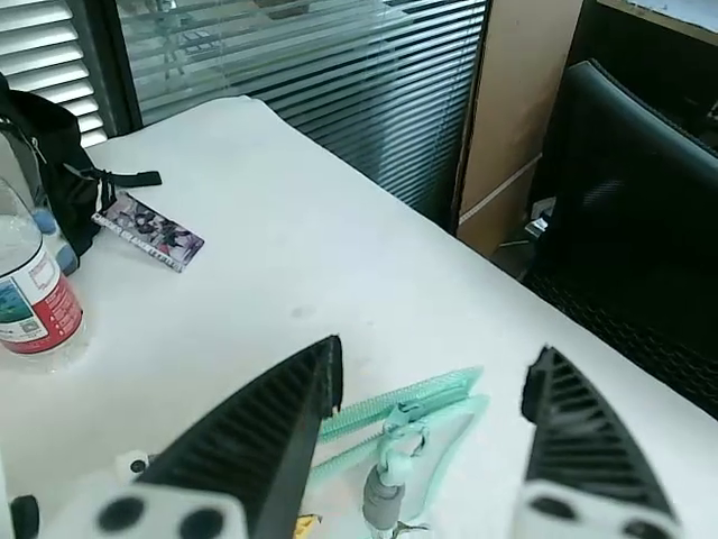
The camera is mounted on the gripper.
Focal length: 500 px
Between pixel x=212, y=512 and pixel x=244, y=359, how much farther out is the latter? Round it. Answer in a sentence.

It's 16 inches deeper.

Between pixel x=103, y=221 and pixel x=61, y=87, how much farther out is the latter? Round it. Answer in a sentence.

It's 4 inches deeper.

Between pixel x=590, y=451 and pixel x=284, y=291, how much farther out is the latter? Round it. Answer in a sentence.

It's 18 inches deeper.

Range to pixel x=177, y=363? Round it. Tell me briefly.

18 inches.

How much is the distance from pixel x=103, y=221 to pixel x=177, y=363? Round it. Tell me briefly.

About 7 inches.

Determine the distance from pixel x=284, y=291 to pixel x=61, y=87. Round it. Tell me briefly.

roughly 15 inches

